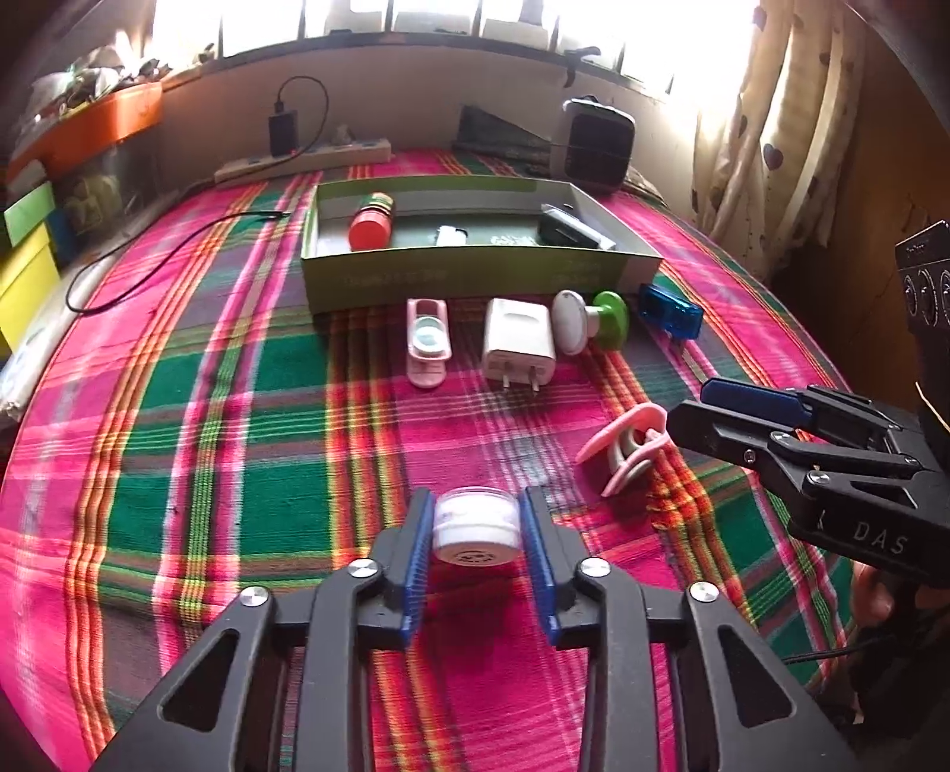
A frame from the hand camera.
Q: Quick check: width of the white adapter at (519, 341), in centimetres?
A: 3.2
Q: How much distance separates the camera from the white adapter at (519, 341), in centimetres?
A: 16.3
